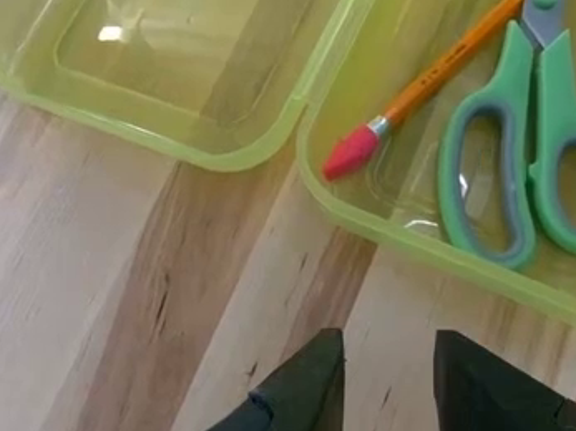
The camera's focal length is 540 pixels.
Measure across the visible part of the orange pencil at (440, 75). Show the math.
True span ≈ 11.1 cm
Opposite edges: (325, 176), (522, 5)
Span in the image = √((522 - 325)² + (176 - 5)²) = 261 px
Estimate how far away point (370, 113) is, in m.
0.219
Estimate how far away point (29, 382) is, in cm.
19.8
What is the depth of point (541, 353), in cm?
19.8
